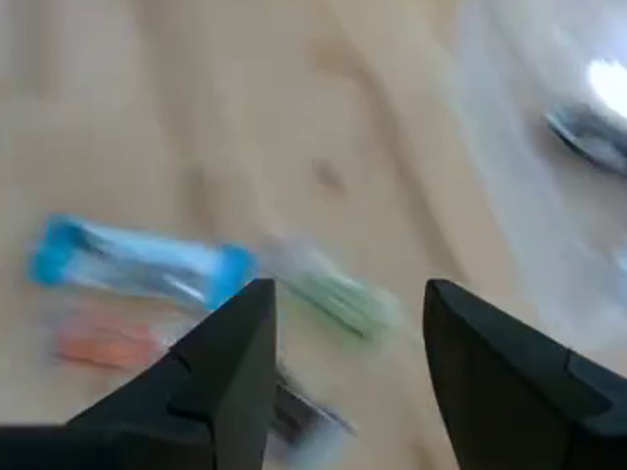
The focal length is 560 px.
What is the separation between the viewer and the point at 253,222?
0.275m

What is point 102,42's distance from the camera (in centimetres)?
31.6

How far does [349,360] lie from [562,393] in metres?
0.188

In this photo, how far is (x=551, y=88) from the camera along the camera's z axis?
329 mm

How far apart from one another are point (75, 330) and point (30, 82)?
14.4 cm

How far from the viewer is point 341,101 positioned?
312mm

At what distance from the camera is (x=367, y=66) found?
0.325m

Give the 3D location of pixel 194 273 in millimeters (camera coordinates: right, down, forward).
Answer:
(-53, 17, 252)

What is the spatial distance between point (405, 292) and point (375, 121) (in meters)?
0.099

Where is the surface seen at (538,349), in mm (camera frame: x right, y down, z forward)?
(31, 16, 78)

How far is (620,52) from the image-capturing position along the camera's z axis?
34.7 centimetres

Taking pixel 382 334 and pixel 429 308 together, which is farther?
pixel 382 334

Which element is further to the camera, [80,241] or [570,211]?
[570,211]

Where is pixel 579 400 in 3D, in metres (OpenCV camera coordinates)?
(0.030, 0.019, 0.065)

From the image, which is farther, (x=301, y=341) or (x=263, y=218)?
(x=263, y=218)

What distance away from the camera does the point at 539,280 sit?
0.898 ft

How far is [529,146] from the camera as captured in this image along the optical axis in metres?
0.309

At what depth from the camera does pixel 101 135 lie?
289mm

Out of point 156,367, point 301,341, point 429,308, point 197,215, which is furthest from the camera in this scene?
point 197,215

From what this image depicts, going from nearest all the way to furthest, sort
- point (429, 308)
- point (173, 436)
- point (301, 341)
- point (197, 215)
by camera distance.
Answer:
point (173, 436) → point (429, 308) → point (301, 341) → point (197, 215)

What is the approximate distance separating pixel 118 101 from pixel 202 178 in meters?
0.068

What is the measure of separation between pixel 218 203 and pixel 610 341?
19.7 centimetres

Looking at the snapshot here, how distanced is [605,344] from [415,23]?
21.1 cm
